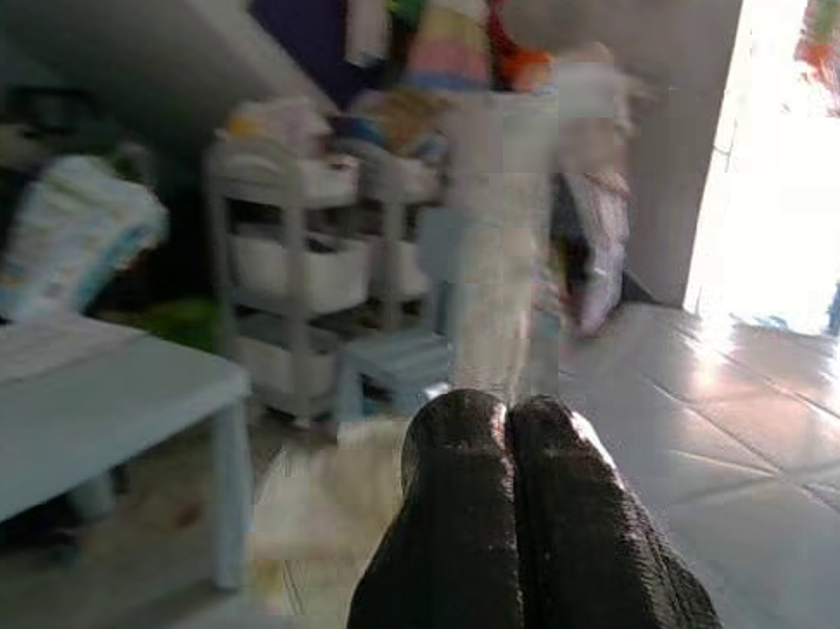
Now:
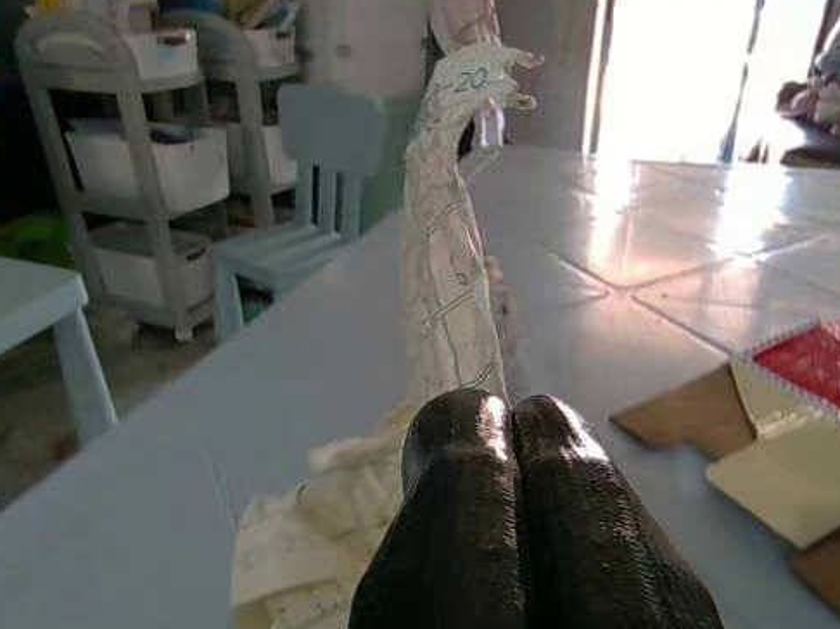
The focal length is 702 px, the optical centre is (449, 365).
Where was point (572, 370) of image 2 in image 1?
[751, 548]
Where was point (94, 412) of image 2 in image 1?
[232, 491]
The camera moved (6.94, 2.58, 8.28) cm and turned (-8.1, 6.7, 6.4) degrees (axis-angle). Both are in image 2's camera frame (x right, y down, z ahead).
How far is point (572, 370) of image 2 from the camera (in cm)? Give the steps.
In image 1: (751, 548)
Lens distortion: small
Corrected for the turn = (751, 548) rotated by (8.1, -6.7, -6.4) degrees = (664, 412)
Shift in x = 664 - 572 = 92 px
Pixels from centre = 664 - 449 = 215 px
Depth = (focal length * move right - pixels from centre * move ahead) / shift = (702 * 6.94 - 215 * 8.28) / 92 = (4871.88 - 1780.2) / 92 = 3091.68 / 92 = 33.6 cm
